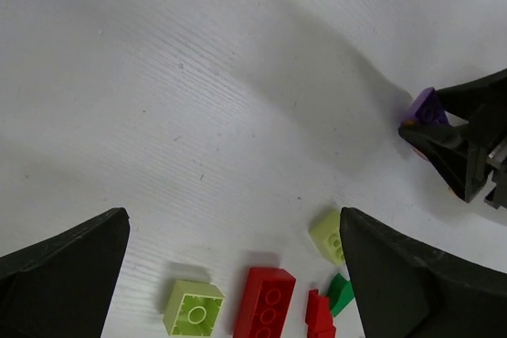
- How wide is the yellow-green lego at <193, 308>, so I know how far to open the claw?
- About 0.036 m, judging by the image.
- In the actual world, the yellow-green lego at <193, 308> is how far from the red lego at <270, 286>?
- approx 0.061 m
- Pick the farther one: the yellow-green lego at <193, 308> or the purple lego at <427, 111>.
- I think the purple lego.
